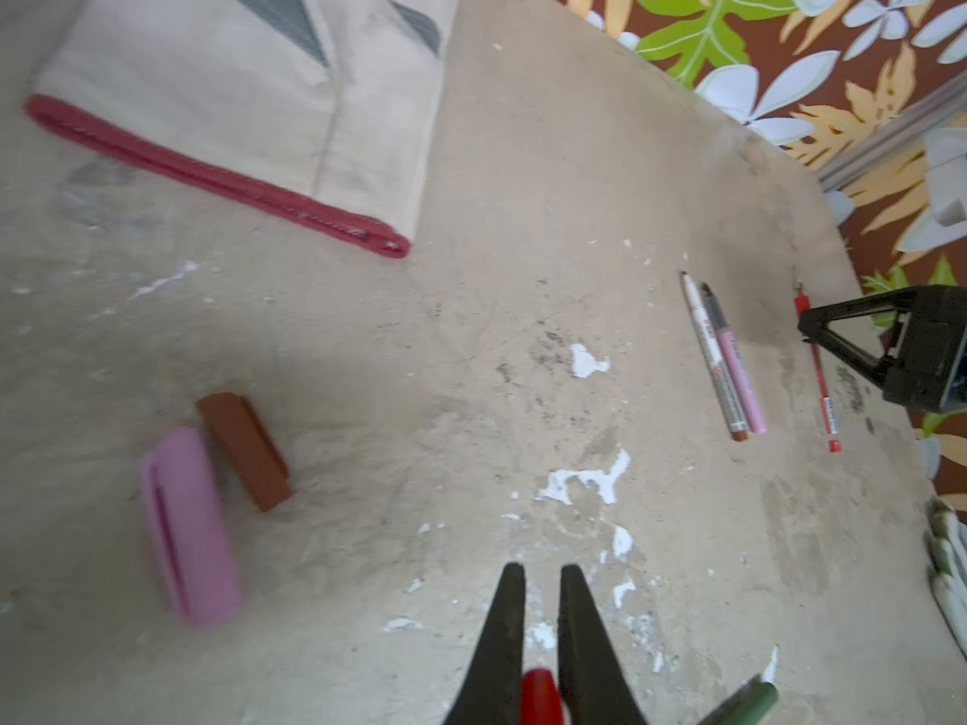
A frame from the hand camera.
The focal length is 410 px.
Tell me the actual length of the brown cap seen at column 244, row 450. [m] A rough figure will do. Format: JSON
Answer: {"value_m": 0.04}
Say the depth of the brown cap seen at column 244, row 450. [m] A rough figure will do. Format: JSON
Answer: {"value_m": 0.14}
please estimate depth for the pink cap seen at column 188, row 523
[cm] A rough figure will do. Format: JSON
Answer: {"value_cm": 13}
